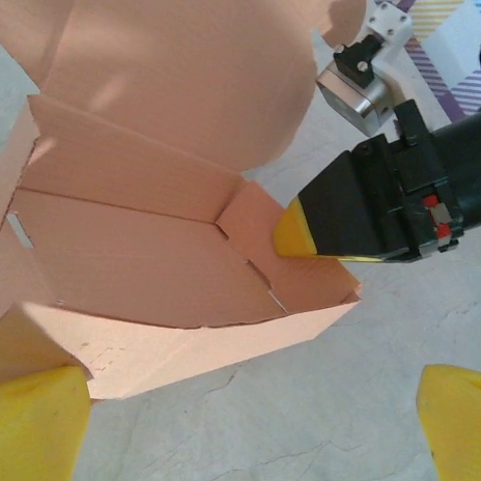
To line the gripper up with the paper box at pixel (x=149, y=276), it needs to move 4.6 cm to the left.
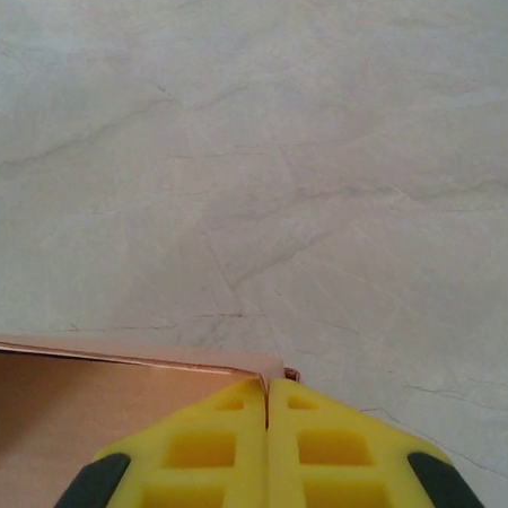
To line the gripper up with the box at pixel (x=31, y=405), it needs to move 6.1 cm to the left.
